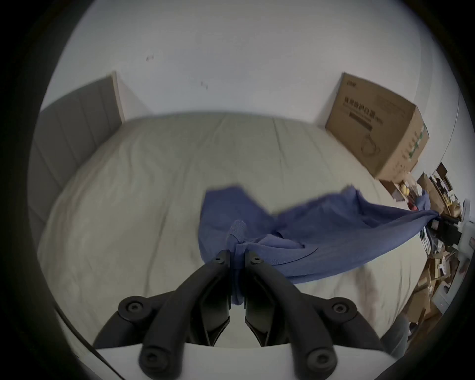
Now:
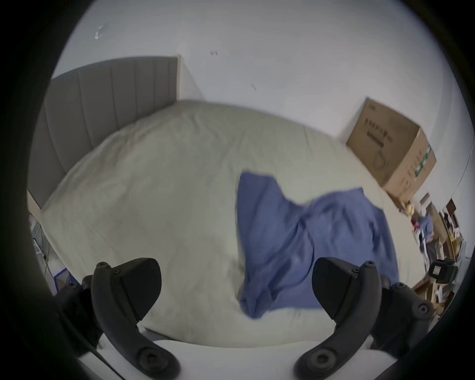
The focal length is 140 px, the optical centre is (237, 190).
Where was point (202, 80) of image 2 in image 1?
[144, 92]
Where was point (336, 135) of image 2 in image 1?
[312, 120]
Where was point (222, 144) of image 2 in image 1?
[158, 193]
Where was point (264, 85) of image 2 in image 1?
[216, 79]
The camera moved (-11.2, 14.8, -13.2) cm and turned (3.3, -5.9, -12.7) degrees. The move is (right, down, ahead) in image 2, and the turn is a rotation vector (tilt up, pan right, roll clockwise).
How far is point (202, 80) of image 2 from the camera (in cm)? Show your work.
In image 1: (144, 92)
Lens distortion: too large to triangulate
Depth: about 84.0 cm
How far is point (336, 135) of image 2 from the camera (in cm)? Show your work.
In image 1: (312, 120)
Lens distortion: too large to triangulate
Depth: about 98.1 cm
